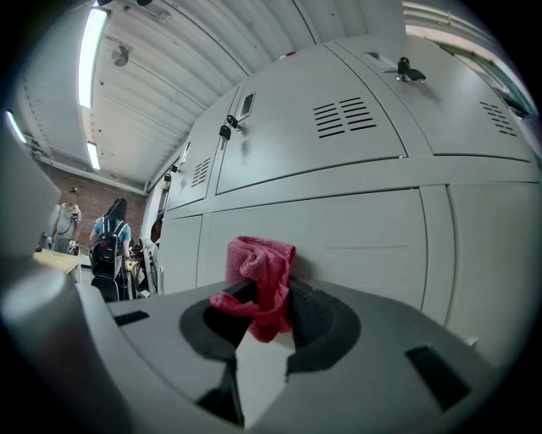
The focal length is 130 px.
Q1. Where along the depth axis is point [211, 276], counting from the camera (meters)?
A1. Roughly 0.173m.

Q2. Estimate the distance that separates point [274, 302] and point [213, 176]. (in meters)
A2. Looks like 0.226m.

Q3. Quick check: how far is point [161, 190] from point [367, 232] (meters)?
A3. They're about 4.085m apart.

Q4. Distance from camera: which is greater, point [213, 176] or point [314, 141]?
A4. Point [213, 176], by depth.

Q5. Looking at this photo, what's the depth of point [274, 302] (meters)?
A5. 0.094m from the camera.

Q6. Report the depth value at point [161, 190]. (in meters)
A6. It's about 2.763m away.

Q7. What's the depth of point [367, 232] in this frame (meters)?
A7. Point [367, 232] sits about 0.089m away.

